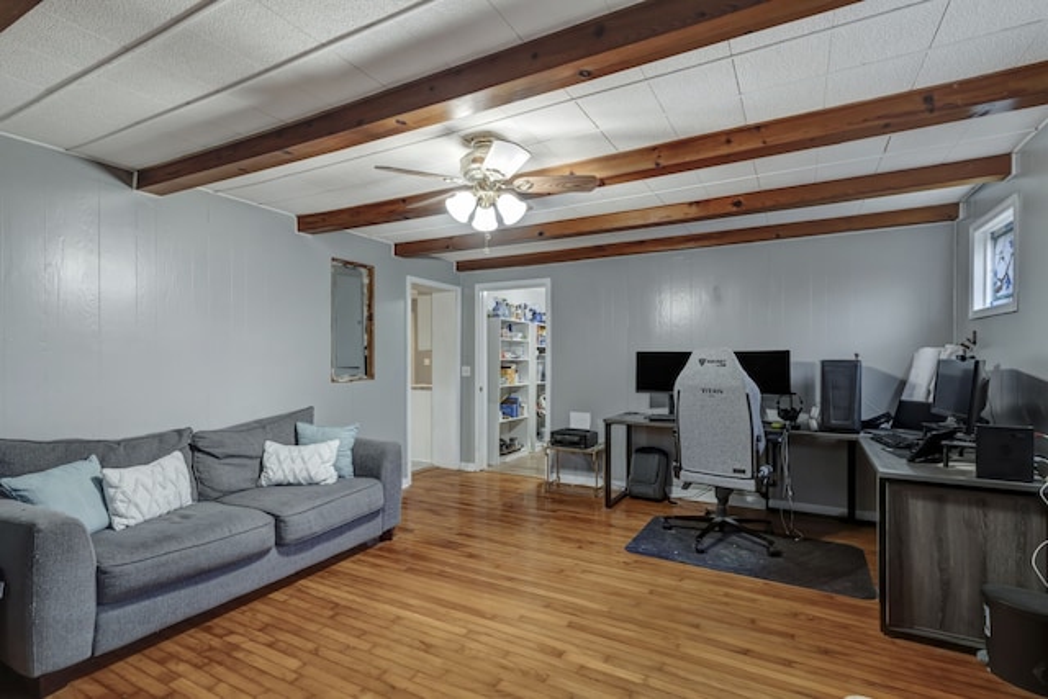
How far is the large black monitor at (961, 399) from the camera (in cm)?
262.3
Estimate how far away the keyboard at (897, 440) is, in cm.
302.1
